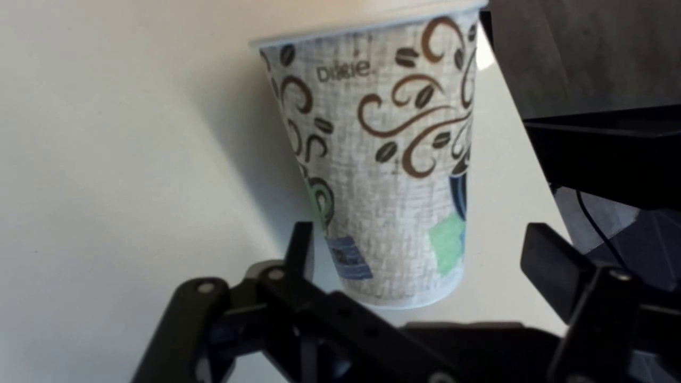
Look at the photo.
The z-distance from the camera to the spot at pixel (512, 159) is 8.9 in.
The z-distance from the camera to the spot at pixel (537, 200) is 9.3 in.
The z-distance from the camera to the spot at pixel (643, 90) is 47.5 in.
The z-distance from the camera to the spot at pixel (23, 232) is 7.3 in.
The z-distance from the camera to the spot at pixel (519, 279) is 9.6 in.
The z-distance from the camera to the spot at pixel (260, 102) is 7.6 in.
